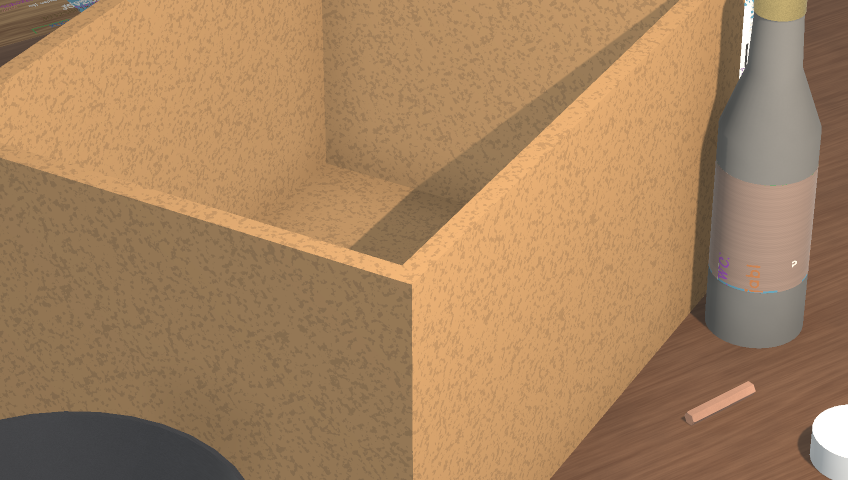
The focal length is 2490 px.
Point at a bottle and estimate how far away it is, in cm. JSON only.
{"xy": [765, 188], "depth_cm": 144.4}
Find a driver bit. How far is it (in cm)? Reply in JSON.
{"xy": [719, 403], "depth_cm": 144.5}
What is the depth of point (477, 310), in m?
1.24
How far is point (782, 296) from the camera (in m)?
1.49
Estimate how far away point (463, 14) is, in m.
1.57
